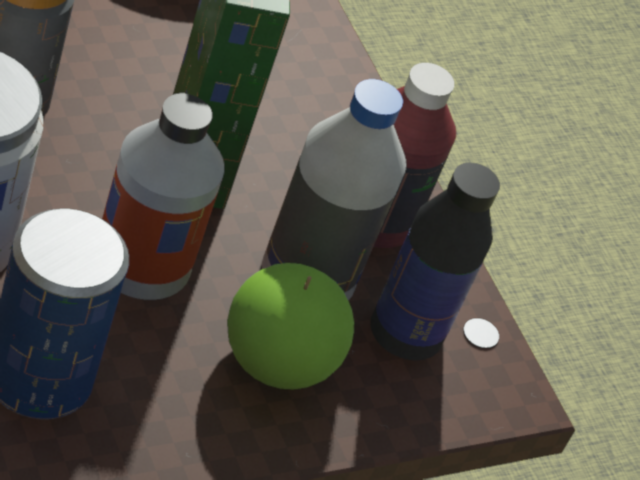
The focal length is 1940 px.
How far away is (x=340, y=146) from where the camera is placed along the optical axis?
3.915ft

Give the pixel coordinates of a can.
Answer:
[57, 310]

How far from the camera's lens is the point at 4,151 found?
1.133 meters

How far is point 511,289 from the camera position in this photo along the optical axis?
2.453 m

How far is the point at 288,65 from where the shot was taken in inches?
56.56

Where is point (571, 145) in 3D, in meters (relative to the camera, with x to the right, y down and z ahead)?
(0.346, -0.130, 2.671)

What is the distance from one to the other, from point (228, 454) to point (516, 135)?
153.3 cm

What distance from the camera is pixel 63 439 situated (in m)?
1.157

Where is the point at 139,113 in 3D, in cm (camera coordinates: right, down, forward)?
(-12.6, -8.9, 136.1)

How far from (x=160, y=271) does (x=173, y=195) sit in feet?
0.229

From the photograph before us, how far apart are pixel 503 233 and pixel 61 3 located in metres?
1.341

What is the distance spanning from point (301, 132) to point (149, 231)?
0.733 ft

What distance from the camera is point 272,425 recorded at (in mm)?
1206

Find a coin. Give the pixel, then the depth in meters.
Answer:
(481, 333), 1.303 meters

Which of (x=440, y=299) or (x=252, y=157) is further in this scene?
(x=252, y=157)

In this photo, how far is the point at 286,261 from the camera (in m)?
1.259

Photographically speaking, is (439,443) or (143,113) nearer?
(439,443)

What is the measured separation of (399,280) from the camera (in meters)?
1.237

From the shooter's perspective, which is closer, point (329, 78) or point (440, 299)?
point (440, 299)
